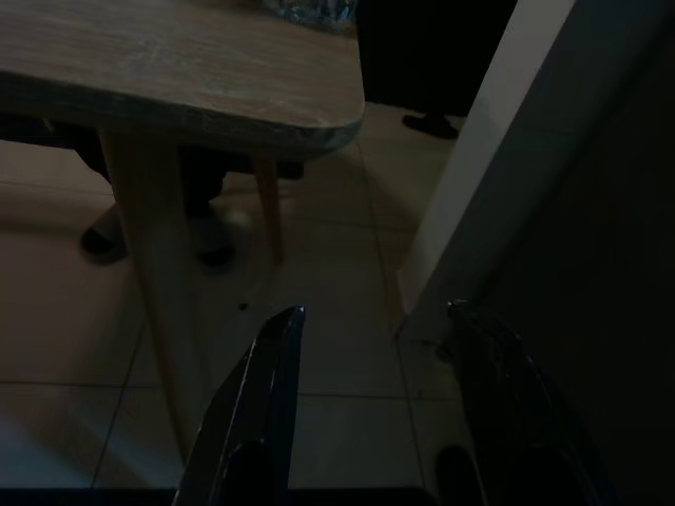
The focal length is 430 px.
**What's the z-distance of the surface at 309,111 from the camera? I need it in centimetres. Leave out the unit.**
17.6

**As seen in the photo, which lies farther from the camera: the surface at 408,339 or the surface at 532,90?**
surface at 408,339

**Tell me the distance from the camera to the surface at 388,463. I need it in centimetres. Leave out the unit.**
80.1

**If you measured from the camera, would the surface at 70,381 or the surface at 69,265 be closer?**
surface at 70,381

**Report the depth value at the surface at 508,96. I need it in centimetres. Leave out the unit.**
63.0

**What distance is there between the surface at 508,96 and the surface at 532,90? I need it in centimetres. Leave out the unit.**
4.2

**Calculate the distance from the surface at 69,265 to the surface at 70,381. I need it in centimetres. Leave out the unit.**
26.8

